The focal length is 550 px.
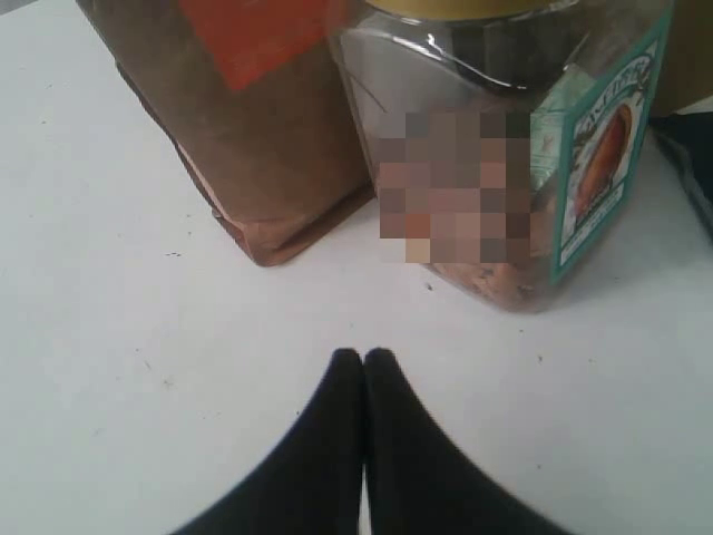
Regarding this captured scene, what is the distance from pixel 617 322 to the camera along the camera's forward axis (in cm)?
22.9

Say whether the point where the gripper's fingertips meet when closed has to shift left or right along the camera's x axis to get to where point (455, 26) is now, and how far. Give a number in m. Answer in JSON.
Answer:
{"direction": "right", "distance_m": 0.026}

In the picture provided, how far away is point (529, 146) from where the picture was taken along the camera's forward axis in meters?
0.168

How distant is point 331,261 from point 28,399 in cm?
16.3

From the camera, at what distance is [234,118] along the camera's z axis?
0.225 m

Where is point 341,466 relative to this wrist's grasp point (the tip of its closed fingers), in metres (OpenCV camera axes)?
(-0.004, -0.002, -0.046)

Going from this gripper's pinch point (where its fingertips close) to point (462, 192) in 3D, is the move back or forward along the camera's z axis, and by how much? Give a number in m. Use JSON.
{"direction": "forward", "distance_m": 0.069}

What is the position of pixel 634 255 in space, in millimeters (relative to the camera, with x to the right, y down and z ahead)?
(124, 6, 247)

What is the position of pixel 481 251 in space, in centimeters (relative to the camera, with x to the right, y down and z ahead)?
(4.8, 0.3, 20.8)

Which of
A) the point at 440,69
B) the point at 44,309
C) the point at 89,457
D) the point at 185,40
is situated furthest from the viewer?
the point at 44,309

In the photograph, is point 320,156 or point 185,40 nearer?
point 185,40

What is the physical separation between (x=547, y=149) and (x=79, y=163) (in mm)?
346

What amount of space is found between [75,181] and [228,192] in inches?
7.56

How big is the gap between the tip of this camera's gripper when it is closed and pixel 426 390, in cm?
11.7

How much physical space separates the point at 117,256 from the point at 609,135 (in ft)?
0.877

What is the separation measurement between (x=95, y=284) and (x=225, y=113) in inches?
6.00

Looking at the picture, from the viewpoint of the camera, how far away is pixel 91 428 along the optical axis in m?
0.253

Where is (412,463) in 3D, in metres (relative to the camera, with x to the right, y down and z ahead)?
(0.008, 0.030, 0.074)

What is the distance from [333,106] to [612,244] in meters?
0.143

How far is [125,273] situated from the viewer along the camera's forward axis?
1.029ft

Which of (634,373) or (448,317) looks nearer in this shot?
(634,373)

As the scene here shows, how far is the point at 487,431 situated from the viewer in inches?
8.37

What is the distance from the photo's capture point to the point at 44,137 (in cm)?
43.2

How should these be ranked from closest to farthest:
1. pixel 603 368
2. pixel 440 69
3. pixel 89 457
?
pixel 440 69
pixel 603 368
pixel 89 457

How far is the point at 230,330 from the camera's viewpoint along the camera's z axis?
0.891 ft

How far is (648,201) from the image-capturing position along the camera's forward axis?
0.264 meters

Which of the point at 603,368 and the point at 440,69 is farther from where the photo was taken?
the point at 603,368
